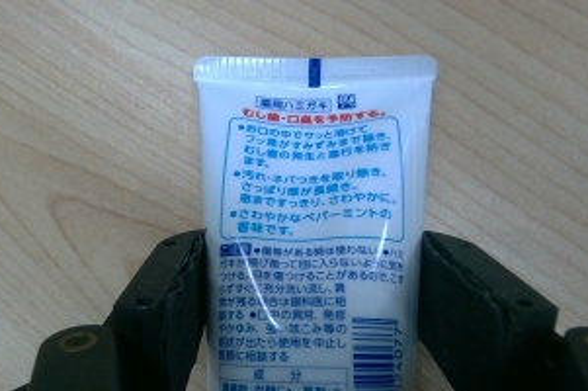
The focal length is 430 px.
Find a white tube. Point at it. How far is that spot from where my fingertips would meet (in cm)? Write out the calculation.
Where the fingertips would meet: pixel (308, 259), depth: about 11.2 cm
White tube: pixel (311, 257), depth: about 9.0 cm
Ahead = object depth - fingertip depth = 9.0 - 11.2 = -2.2 cm
Right of the fingertips: about -0.1 cm
Down from the fingertips: about -0.2 cm
Straight-line distance = sqrt(ahead^2 + right^2 + down^2) = sqrt((-2.2)^2 + (-0.1)^2 + (-0.2)^2) = 2.2 cm
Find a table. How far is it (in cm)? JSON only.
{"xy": [8, 147], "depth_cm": 11.7}
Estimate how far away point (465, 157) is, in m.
0.111
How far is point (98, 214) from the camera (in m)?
0.115
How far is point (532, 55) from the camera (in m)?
0.112
